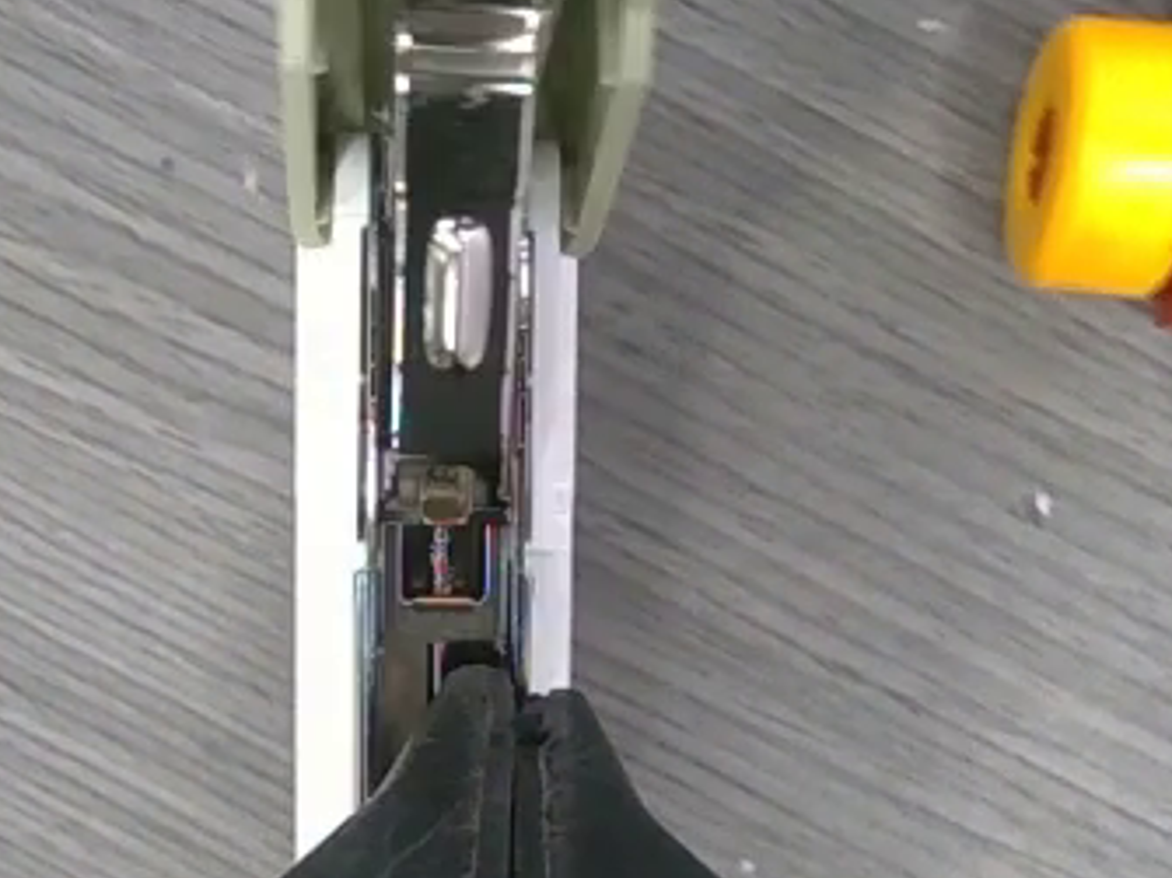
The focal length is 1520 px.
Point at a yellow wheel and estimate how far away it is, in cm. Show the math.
Position in the image: (1121, 99)
Edges: (1098, 290), (1125, 22)
Size in the image = √((1125 − 1098)² + (290 − 22)²) = 269 px
True size ≈ 2.5 cm
Distance from the camera = focal length × true size ÷ size in the image = 1520 × 2.5 ÷ 269 = 14.1 cm
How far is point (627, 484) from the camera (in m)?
0.172
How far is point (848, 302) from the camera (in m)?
0.169
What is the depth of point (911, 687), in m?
0.172
